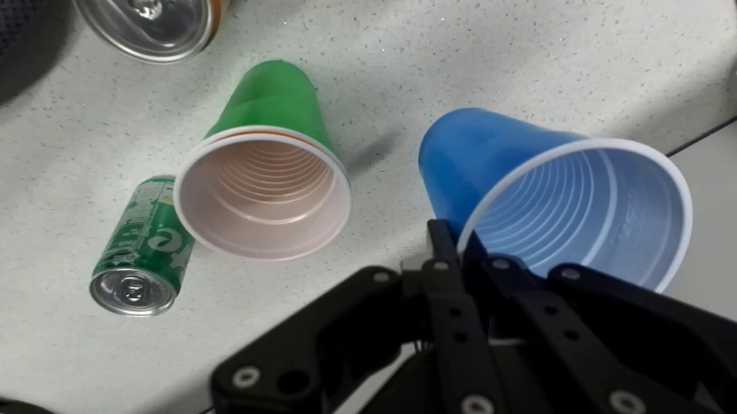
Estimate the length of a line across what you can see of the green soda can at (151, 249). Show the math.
Real size ≈ 5.5 cm
Edge pixels: (115, 230), (186, 267)
Size in pixels = √((186 − 115)² + (267 − 230)²) = 80 px
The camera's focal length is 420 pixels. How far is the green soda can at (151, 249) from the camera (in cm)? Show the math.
Distance from the camera = focal length × real size ÷ size in pixels = 420 × 5.5 ÷ 80 = 28.9 cm
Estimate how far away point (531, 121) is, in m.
0.36
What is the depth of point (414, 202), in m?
0.41
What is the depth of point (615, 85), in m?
0.34
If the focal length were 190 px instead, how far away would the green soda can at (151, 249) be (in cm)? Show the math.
Distance from the camera = focal length × real size ÷ size in pixels = 190 × 5.5 ÷ 80 = 13.1 cm
